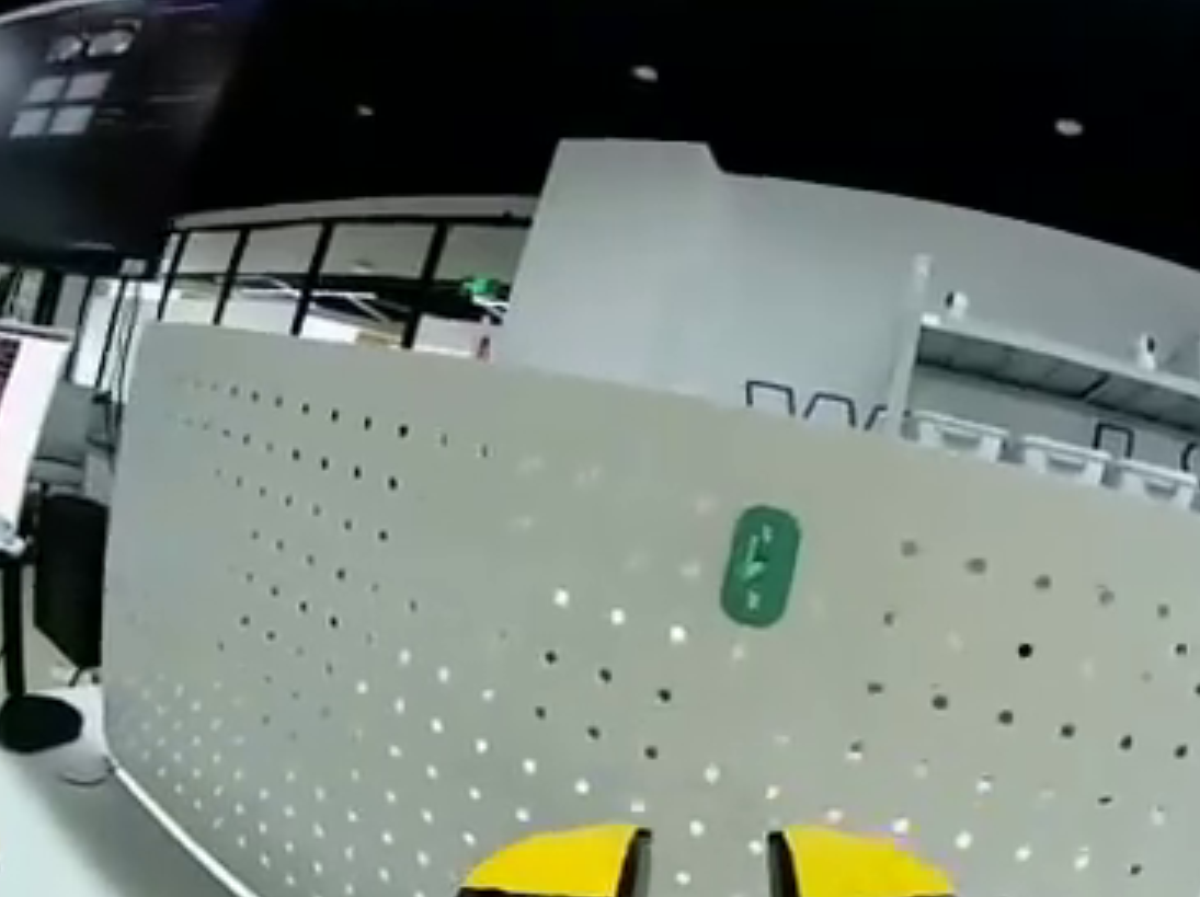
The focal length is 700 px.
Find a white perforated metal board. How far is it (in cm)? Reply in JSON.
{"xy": [593, 747], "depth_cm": 27.4}
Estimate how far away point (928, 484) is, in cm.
24.2
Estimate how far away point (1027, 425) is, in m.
2.40
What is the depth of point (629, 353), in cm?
280.5
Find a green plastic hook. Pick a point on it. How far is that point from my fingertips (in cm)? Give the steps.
Where the fingertips would meet: at (748, 782), depth ~ 12.8 cm
Green plastic hook: at (761, 570), depth ~ 25.8 cm
Forward = object depth - fingertip depth = 25.8 - 12.8 = 13.0 cm
Right of the fingertips ~ 1.5 cm
Down from the fingertips ~ -2.9 cm
Total distance = sqrt(forward**2 + right**2 + down**2) = sqrt(13.0**2 + 1.5**2 + (-2.9)**2) = 13.4 cm
